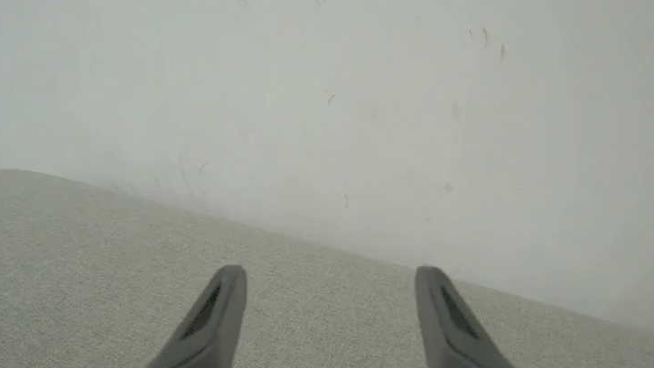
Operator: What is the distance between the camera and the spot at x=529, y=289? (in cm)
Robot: 52.2 cm.
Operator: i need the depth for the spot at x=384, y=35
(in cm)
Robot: 48.6 cm.
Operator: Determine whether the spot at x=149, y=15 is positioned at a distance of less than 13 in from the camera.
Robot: Nope.
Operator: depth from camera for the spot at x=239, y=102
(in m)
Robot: 0.594 m.
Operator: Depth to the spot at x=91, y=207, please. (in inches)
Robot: 20.0 in.
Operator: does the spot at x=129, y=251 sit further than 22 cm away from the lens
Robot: Yep.
